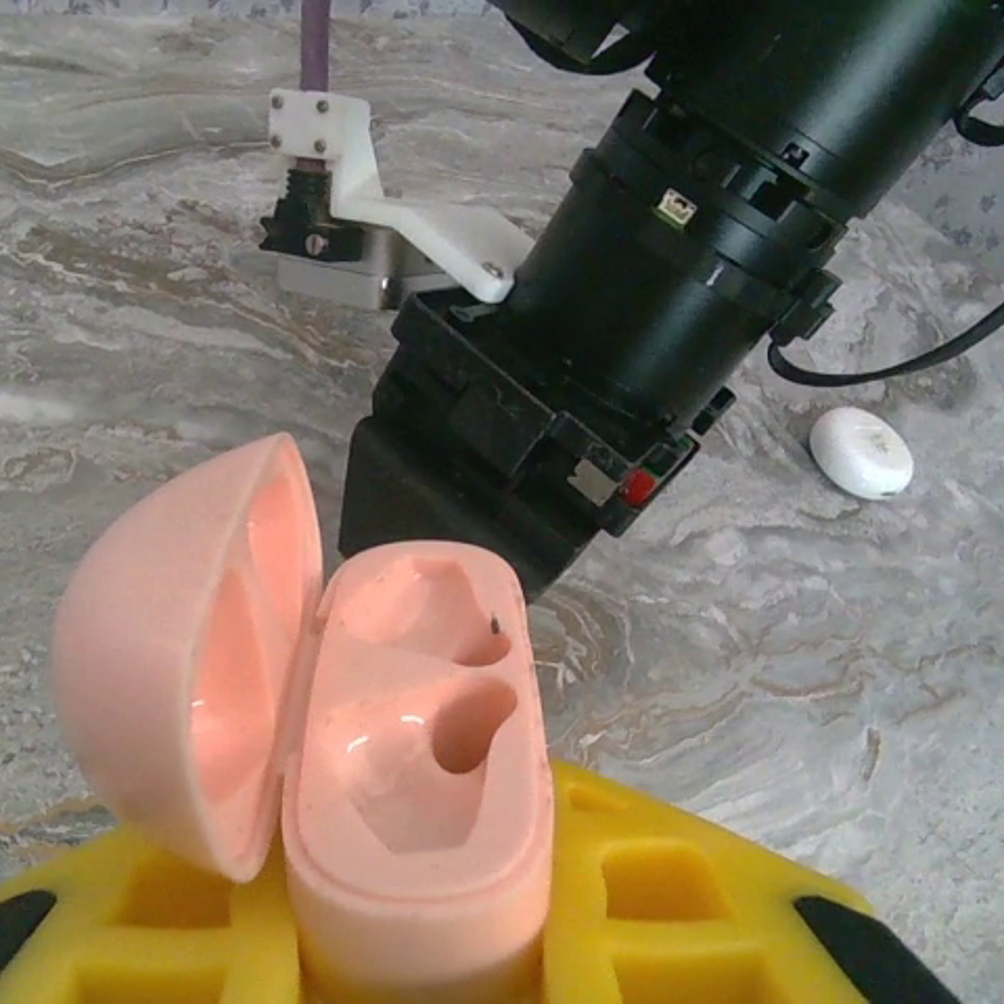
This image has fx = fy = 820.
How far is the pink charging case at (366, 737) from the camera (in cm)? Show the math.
True span ≈ 4.4 cm
Endpoints: (117, 521), (549, 897)
Apparent span = √((549 − 117)² + (897 − 521)²) = 573 px
Distance from the camera = focal length × true span ÷ apparent span = 820 × 4.4 ÷ 573 = 6.3 cm
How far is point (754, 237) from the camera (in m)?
0.162
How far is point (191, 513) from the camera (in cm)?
6.8
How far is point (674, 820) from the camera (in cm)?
7.2
